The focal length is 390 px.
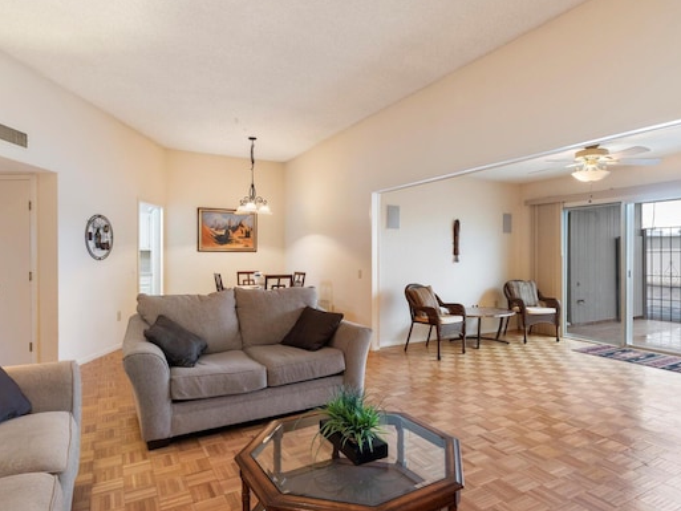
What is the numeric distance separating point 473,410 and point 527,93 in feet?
8.82

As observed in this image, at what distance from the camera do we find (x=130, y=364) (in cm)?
246

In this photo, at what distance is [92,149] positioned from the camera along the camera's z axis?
4.74 meters

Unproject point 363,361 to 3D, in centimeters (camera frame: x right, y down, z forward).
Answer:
(19, 88, 318)

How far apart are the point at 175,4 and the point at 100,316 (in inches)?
149

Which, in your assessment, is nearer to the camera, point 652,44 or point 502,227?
point 652,44

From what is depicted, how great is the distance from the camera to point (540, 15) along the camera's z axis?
3032 mm

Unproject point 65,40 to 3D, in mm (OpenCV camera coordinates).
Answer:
(-2325, -1816, 3319)

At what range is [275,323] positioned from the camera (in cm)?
353

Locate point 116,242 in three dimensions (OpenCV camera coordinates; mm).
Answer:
(-3033, -175, 5242)

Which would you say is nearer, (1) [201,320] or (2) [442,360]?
(1) [201,320]

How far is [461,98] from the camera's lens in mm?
3913

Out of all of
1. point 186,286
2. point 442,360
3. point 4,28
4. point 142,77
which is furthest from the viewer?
point 186,286

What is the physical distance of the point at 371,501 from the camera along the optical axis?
1458 millimetres

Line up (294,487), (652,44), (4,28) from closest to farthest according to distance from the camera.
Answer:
(294,487)
(652,44)
(4,28)

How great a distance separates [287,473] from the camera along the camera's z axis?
5.55 feet

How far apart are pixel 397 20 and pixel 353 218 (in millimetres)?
2905

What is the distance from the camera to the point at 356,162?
5.58 m

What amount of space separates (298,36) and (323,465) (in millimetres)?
3178

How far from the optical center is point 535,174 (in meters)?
6.23

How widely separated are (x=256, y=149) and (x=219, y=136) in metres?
0.88

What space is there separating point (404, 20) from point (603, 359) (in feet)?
15.3
